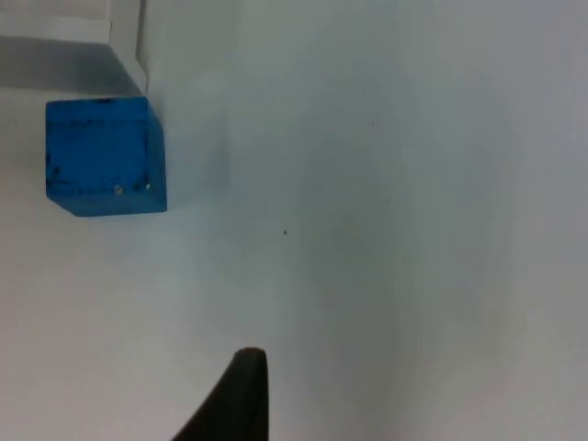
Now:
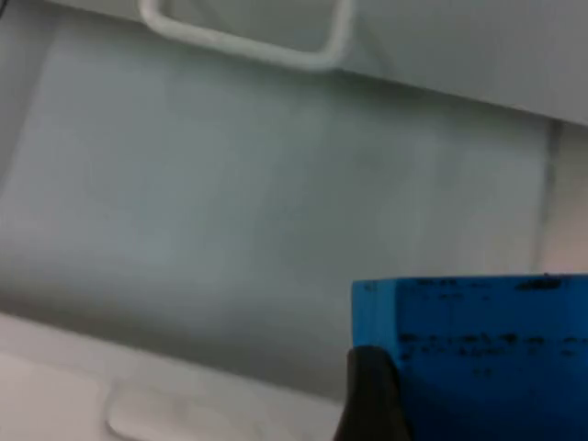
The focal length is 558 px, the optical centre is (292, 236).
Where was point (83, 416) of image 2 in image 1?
out of view
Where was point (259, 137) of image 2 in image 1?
out of view
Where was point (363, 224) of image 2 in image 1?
out of view
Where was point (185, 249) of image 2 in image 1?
out of view
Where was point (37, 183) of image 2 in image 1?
out of view
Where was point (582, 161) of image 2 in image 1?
out of view
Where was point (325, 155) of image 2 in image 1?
out of view
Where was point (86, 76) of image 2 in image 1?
out of view
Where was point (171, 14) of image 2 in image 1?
out of view
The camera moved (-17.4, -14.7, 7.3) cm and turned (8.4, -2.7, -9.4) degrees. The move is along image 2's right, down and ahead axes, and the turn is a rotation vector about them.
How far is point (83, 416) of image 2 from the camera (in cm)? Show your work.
Match in image 1: out of view, so can't triangulate
Estimated depth: about 26.9 cm
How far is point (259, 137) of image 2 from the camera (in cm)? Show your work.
Match in image 1: out of view, so can't triangulate
Estimated depth: about 31.5 cm
